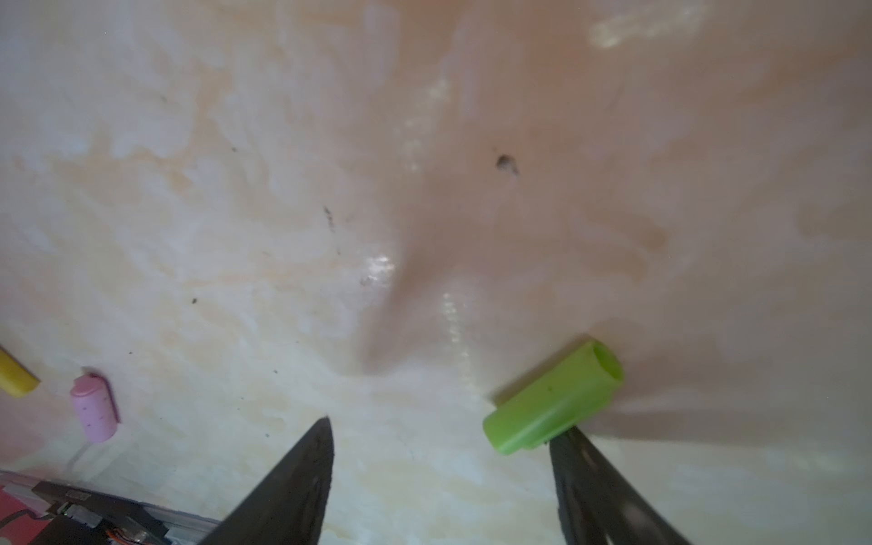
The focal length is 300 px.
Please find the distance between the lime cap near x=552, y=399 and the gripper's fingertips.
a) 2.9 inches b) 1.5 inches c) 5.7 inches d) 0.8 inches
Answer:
b) 1.5 inches
